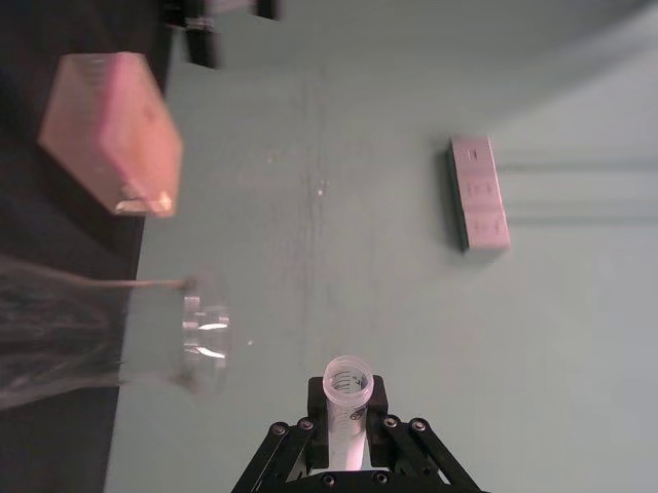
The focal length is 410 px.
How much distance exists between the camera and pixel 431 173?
883 millimetres

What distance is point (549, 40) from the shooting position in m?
1.03

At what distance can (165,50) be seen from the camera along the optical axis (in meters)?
0.49

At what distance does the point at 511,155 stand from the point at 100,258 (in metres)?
0.85

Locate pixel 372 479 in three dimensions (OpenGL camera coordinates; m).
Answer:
(0.012, -0.060, -0.104)

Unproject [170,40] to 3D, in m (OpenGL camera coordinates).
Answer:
(-0.199, 0.262, -0.508)

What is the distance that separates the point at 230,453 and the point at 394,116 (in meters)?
0.77

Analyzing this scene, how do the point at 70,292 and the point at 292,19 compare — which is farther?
the point at 292,19

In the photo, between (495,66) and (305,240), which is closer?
(305,240)

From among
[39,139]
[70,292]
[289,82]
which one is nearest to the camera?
[39,139]

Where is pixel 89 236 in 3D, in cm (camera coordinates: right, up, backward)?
(-19.7, 0.9, -33.4)

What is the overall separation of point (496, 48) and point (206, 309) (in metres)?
0.94

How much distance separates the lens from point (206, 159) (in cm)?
87.2

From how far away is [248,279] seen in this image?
78.5 cm

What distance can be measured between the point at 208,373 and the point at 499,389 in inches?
20.62

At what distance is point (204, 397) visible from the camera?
2.329 ft

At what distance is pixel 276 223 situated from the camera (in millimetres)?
827

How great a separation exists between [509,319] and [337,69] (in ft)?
2.25

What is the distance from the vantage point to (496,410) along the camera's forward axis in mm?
712

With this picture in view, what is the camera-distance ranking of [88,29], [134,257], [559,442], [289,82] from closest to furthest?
[88,29] → [134,257] → [559,442] → [289,82]

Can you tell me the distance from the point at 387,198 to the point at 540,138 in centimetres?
39.6

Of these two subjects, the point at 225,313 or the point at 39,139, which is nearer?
the point at 39,139

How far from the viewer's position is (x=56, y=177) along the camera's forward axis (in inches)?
11.44
